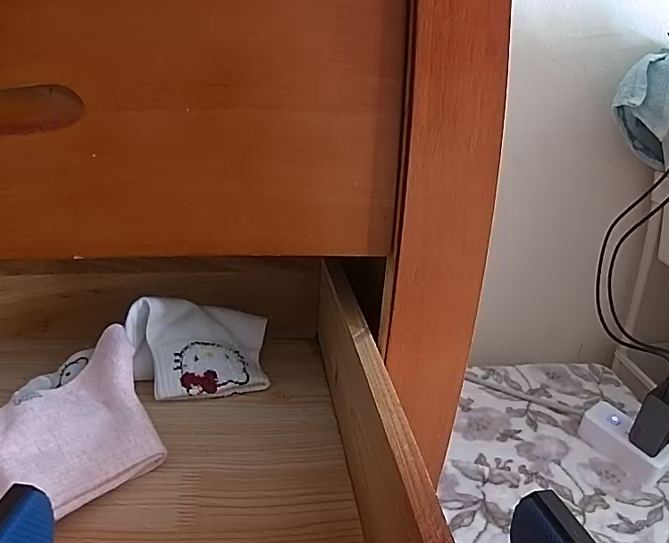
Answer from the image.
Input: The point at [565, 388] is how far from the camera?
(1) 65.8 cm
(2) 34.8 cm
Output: 1
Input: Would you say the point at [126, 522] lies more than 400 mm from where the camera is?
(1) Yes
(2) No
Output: 2
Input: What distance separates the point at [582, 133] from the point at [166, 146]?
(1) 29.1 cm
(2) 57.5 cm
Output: 2
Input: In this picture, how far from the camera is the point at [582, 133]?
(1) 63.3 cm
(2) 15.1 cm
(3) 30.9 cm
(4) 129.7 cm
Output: 1
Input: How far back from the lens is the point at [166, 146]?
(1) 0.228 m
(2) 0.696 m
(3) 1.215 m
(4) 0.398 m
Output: 1
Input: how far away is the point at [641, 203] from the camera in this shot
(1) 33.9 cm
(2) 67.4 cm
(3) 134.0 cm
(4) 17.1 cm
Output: 2
